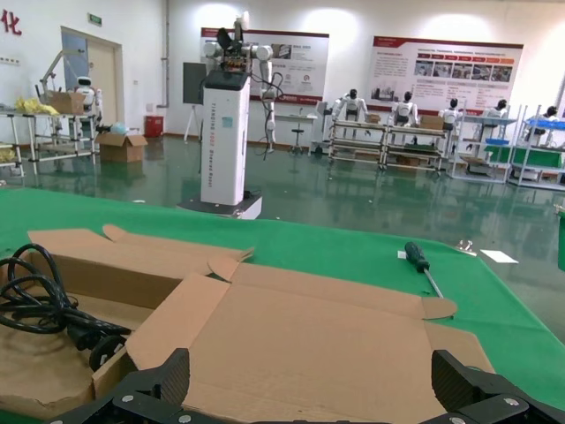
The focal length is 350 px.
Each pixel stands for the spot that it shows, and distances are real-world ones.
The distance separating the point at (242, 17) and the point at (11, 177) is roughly 3.31 m.
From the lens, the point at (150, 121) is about 6.81 m away.
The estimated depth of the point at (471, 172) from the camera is 6.02 m.
